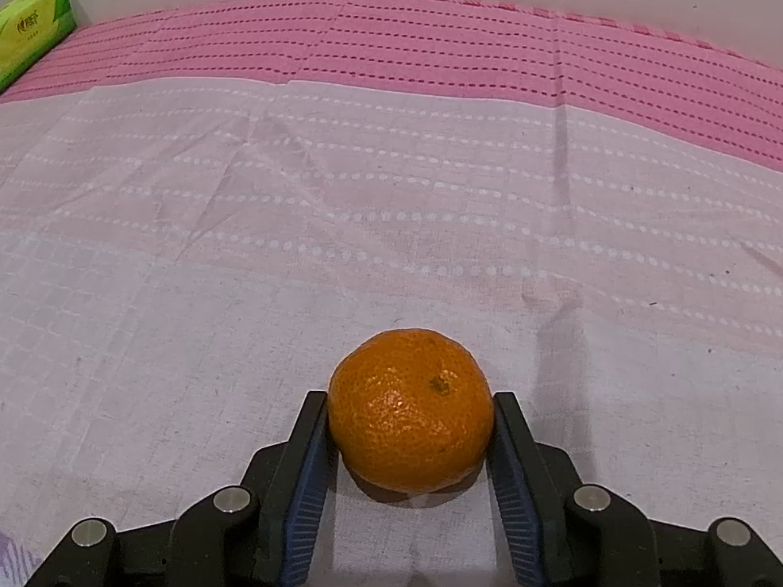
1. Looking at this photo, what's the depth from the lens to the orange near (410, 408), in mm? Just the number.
102
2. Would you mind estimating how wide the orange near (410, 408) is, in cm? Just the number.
4
